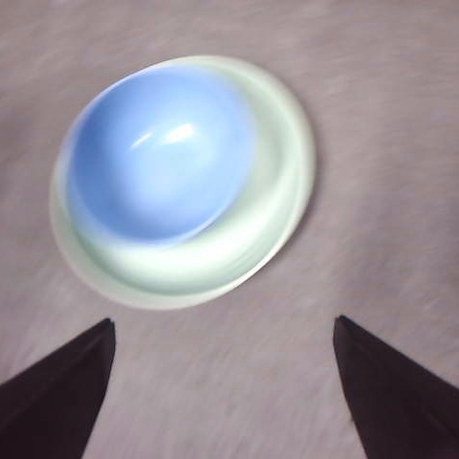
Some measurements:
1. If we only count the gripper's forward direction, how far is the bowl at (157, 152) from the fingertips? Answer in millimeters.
approx. 265 millimeters
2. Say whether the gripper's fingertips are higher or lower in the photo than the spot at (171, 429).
higher
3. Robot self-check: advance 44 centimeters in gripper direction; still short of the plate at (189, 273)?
no
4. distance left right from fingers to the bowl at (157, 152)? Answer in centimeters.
left 5.7 centimeters
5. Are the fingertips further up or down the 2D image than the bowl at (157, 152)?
down
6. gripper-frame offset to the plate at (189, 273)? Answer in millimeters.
left 27 millimeters, down 81 millimeters and forward 194 millimeters
